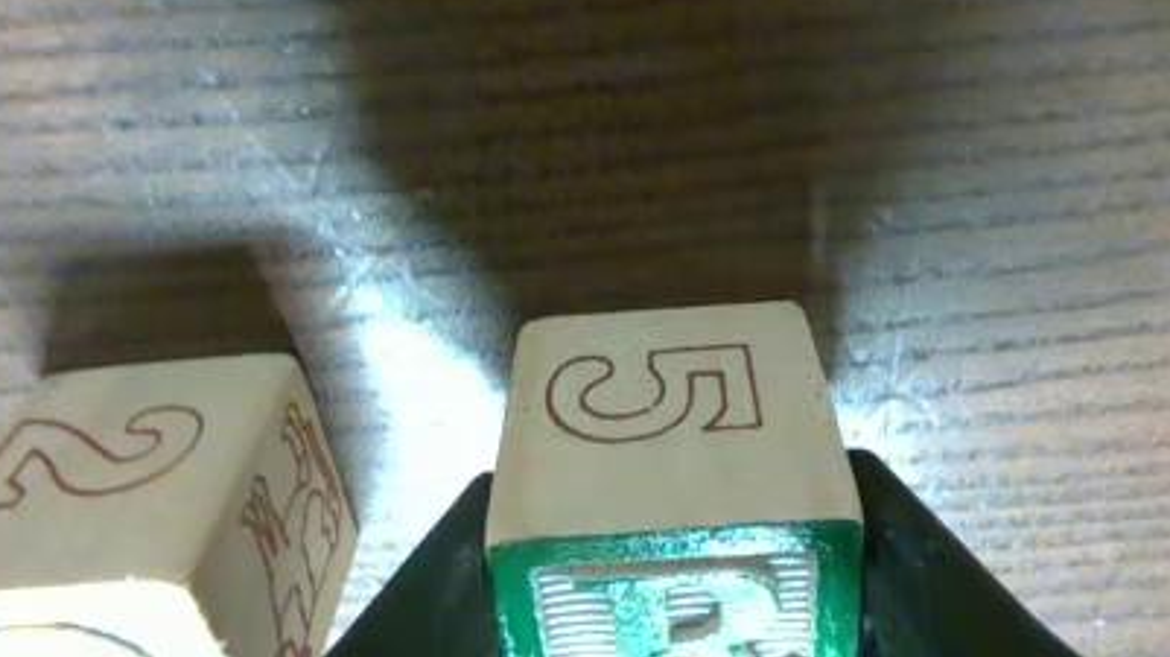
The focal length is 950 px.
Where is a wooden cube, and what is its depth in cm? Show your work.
Position in the image: (672, 512)
Edges: (488, 515), (859, 515)
Span in the image = 859 - 488 = 371 px
True span ≈ 3.0 cm
Distance = focal length · true span / span in the image = 950 · 3.0 / 371 = 7.7 cm
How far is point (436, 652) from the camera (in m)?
0.06
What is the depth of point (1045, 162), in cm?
9.3
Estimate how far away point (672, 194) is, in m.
0.09
